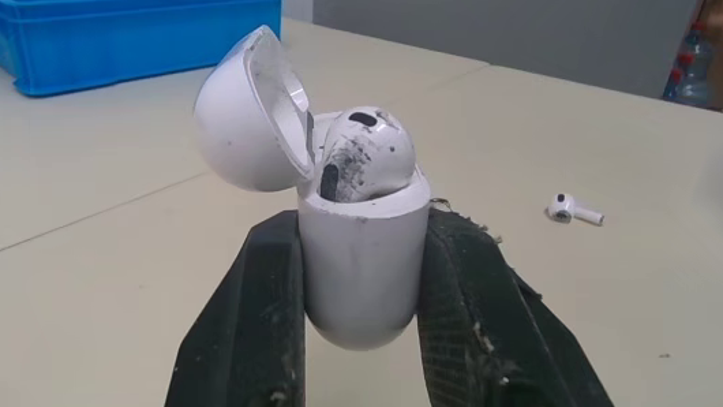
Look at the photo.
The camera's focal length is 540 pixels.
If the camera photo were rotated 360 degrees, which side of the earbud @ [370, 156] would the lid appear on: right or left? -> Left
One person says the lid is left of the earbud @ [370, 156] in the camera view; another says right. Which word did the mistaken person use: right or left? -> Right
